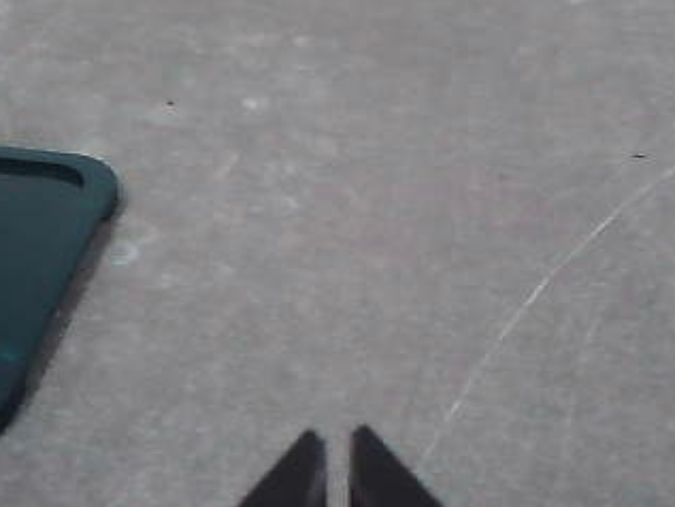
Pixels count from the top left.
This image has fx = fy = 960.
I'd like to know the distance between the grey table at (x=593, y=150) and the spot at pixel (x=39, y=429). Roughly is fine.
approx 29 centimetres
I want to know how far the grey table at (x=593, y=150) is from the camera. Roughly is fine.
About 46 centimetres.
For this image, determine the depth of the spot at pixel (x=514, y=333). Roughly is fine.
I'd say 33 centimetres.
